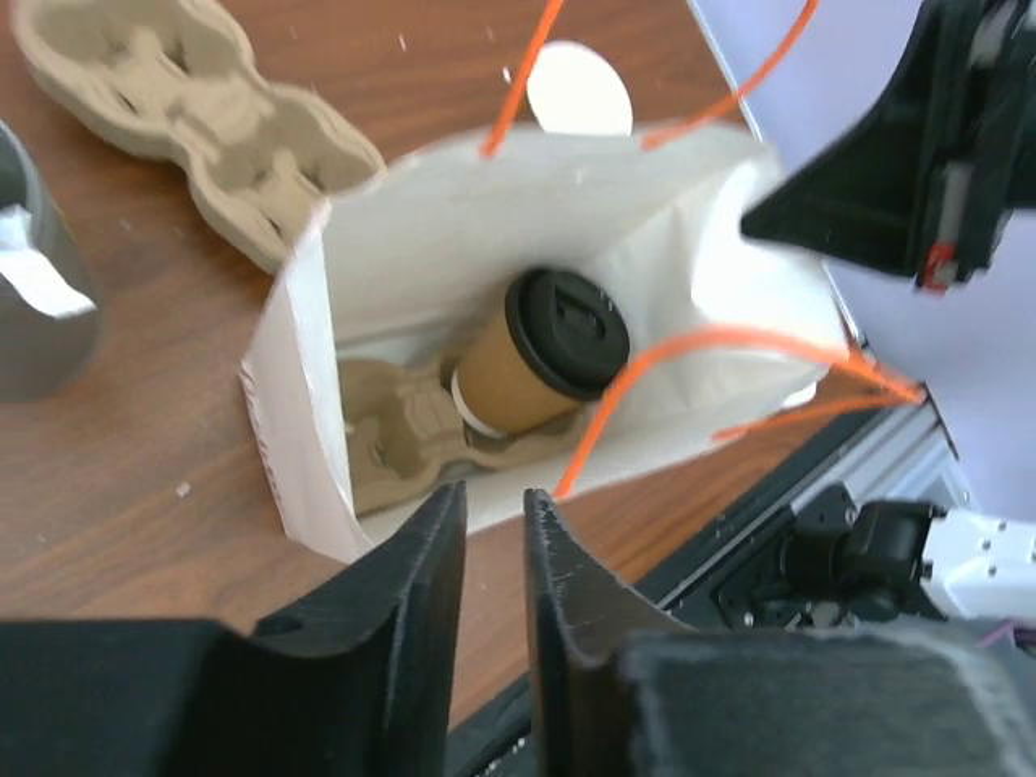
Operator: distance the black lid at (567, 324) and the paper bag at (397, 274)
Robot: 0.10 m
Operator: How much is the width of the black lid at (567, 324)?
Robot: 0.08 m
